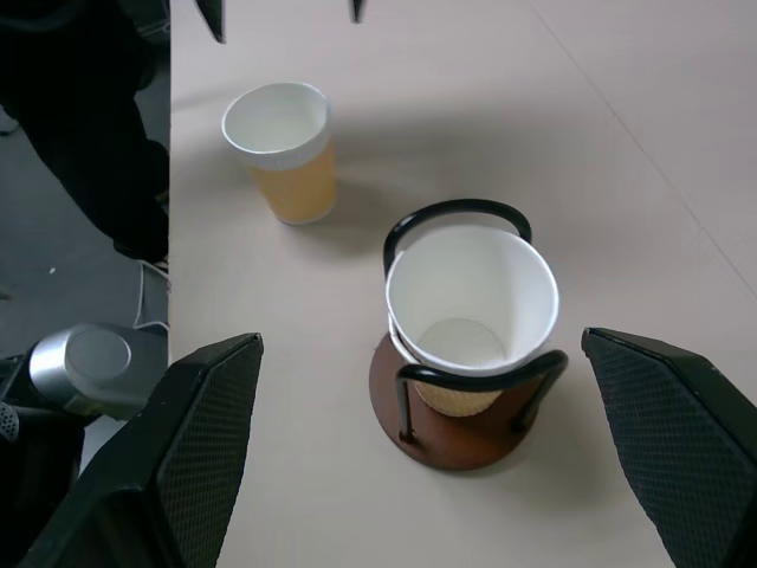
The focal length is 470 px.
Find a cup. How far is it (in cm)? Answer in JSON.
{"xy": [277, 124], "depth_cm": 35.2}
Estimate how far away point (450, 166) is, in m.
0.400
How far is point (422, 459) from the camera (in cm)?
27.1
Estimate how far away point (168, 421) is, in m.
0.065
